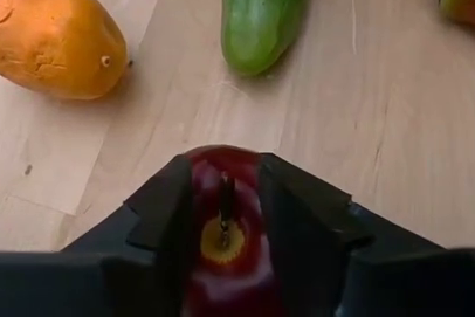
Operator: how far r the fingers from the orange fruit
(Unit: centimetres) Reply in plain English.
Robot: Roughly 11.1 centimeters.
